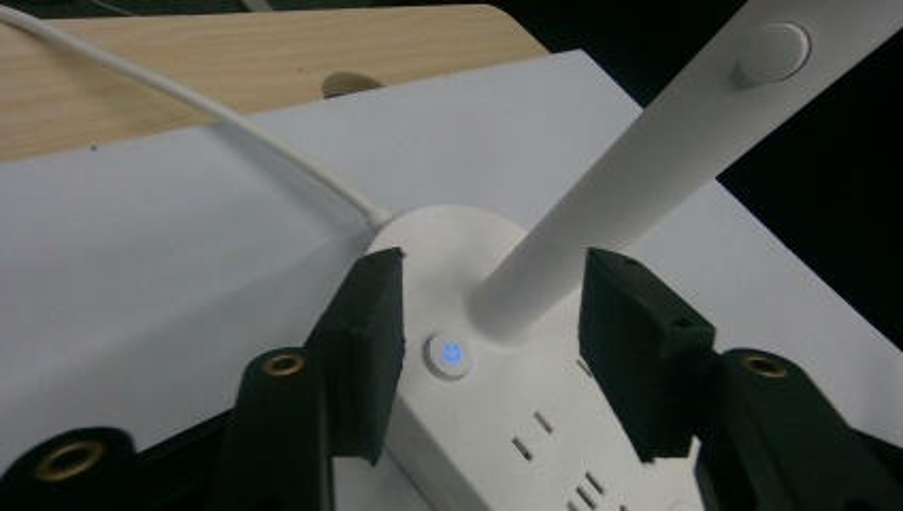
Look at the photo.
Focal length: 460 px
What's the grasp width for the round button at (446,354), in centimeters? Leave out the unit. 1.5
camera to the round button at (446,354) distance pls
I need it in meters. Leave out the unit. 0.145
